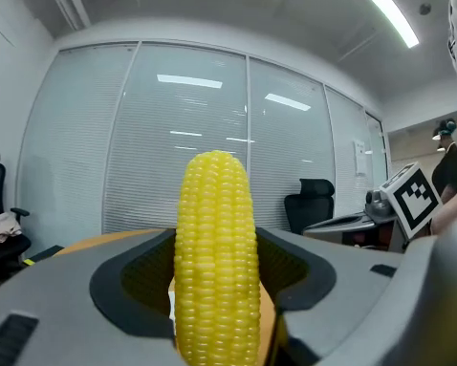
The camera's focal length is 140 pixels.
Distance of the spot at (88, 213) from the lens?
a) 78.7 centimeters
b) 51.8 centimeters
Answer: a
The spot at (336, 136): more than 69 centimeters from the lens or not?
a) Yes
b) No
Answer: a
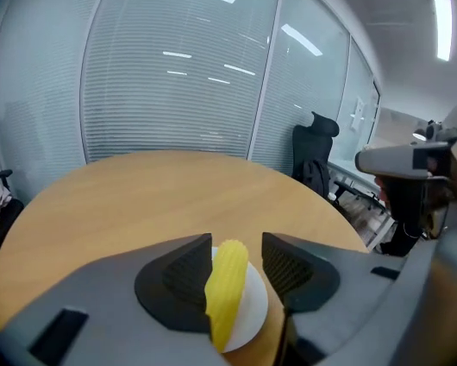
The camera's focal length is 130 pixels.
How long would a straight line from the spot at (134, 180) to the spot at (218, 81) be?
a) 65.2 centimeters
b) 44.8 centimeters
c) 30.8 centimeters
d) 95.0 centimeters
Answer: a
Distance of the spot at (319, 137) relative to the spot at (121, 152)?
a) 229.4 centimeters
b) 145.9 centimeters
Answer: b
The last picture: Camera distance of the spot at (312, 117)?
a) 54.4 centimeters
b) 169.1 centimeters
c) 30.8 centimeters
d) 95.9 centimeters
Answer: d
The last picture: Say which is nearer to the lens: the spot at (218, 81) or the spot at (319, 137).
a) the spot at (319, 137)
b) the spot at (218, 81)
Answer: b
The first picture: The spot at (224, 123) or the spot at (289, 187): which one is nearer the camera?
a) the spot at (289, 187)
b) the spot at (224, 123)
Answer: b
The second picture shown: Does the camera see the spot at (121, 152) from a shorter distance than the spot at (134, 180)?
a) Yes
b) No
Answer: b
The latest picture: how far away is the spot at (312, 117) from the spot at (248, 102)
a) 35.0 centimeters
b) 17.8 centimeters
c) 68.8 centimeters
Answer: c
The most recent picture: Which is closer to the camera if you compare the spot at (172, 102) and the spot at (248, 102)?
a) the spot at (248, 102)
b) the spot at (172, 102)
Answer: b
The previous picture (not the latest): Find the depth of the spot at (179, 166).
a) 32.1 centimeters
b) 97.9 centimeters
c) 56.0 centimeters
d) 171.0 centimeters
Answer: b
